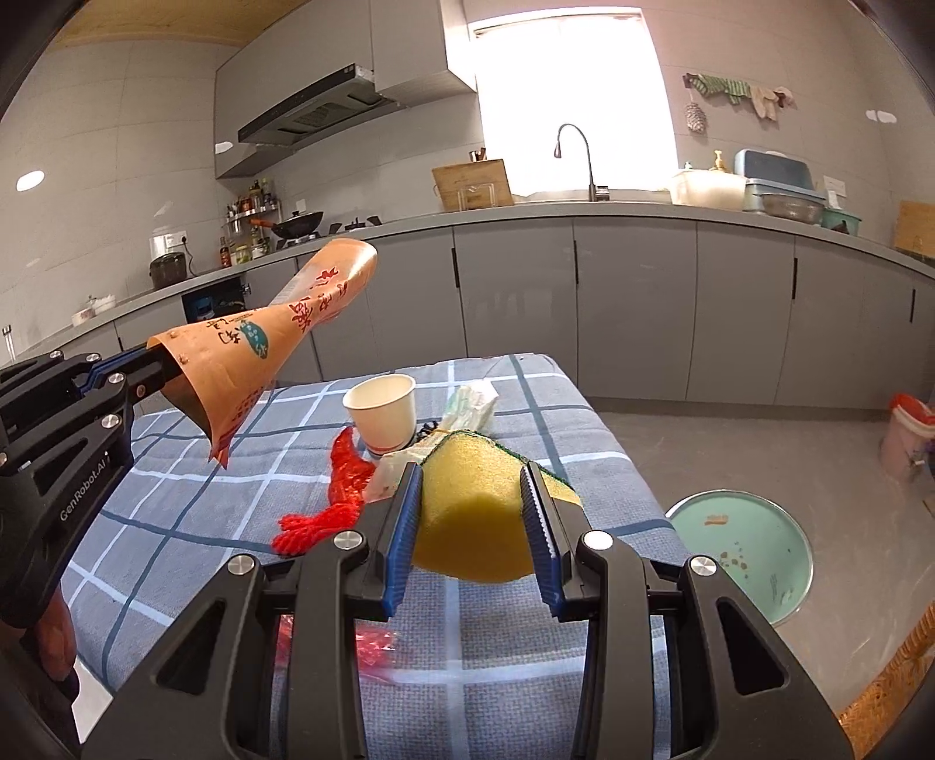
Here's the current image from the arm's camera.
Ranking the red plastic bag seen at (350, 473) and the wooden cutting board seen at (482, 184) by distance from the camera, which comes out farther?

wooden cutting board

